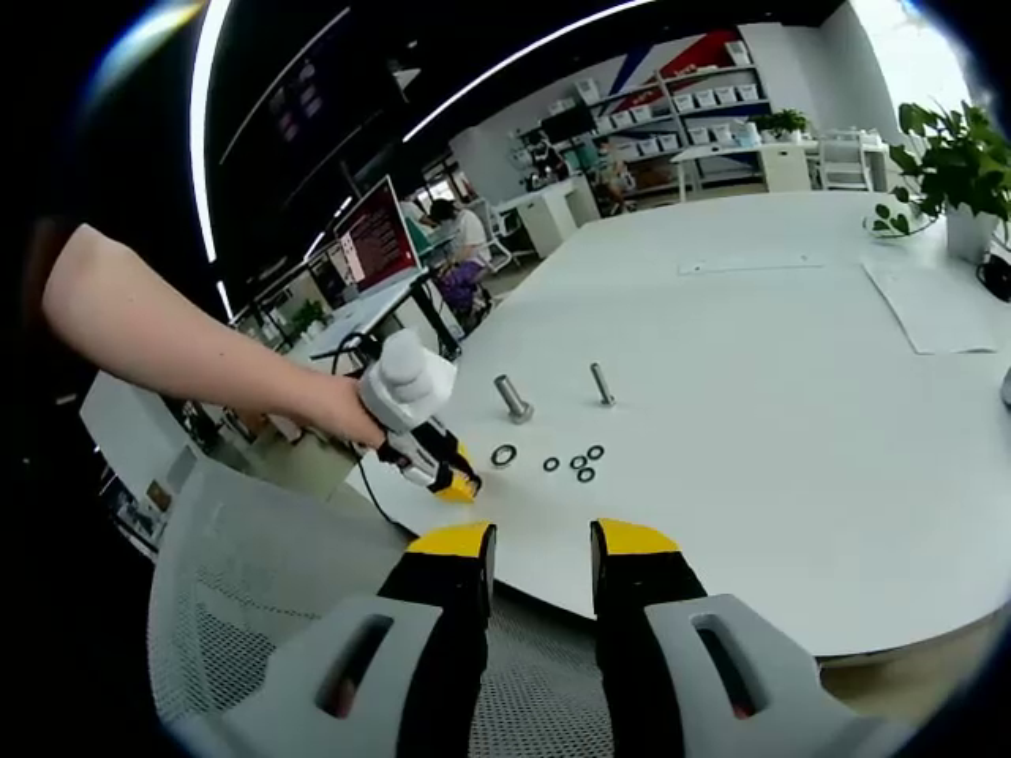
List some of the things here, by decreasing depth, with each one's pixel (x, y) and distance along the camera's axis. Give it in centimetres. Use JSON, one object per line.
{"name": "white storage bin", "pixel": [668, 142], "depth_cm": 441.0}
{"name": "white storage bin", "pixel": [643, 114], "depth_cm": 429.8}
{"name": "computer monitor", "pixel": [375, 243], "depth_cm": 74.9}
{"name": "large metal bolt", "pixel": [520, 411], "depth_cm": 42.8}

